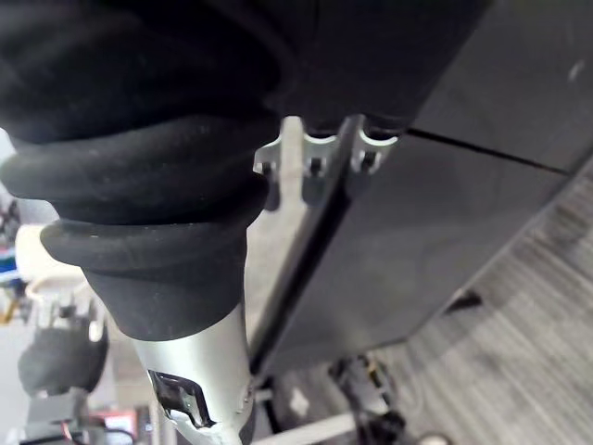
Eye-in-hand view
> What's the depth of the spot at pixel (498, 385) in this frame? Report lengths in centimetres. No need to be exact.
About 62 cm from the camera.
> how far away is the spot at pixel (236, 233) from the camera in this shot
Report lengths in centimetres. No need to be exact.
The spot at pixel (236, 233) sits about 7 cm away.
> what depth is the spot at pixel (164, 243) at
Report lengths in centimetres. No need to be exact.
The spot at pixel (164, 243) sits about 6 cm away.
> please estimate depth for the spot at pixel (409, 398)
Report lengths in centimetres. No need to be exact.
It's about 84 cm away.
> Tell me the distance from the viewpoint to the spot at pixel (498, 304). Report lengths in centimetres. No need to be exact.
61 cm from the camera.
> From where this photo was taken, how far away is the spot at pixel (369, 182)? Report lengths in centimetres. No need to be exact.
I'd say 23 cm.
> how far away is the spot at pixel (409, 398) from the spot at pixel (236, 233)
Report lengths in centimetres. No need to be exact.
That's roughly 99 cm.
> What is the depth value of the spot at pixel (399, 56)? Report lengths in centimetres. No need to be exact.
Its depth is about 7 cm.
